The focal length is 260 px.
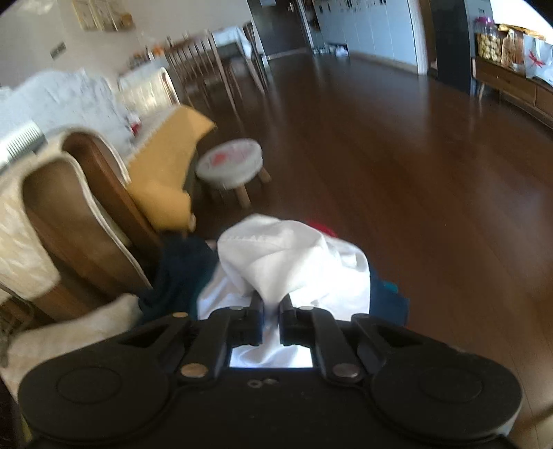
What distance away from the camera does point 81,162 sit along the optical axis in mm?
340

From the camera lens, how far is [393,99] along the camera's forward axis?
4.480ft

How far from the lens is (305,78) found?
2131 millimetres

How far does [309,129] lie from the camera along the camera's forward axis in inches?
50.92

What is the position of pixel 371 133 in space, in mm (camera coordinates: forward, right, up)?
(1109, 486, 496)

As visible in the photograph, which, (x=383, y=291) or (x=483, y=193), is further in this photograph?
(x=483, y=193)

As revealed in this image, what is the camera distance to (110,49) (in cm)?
162.0

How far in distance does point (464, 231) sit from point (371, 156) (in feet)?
1.695

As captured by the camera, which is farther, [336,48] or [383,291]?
[336,48]

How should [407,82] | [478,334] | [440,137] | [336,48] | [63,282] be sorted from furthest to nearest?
1. [336,48]
2. [407,82]
3. [440,137]
4. [478,334]
5. [63,282]

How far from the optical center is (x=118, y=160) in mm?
399

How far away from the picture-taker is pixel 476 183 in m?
0.720

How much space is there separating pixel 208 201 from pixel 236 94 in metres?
1.744

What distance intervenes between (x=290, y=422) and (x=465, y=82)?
216.6 centimetres

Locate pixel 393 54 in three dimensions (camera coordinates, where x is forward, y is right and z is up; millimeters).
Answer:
(1889, 1234, 1830)

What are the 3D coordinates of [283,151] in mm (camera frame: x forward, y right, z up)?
(1195, 59, 410)

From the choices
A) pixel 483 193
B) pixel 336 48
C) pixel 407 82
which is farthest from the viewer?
pixel 336 48

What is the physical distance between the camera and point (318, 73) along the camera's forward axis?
218.6 centimetres

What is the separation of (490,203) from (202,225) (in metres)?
1.080

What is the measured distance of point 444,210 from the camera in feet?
2.277

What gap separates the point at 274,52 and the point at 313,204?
4.054 m

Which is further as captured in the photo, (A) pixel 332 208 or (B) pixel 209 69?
(B) pixel 209 69

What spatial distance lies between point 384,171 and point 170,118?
794 millimetres
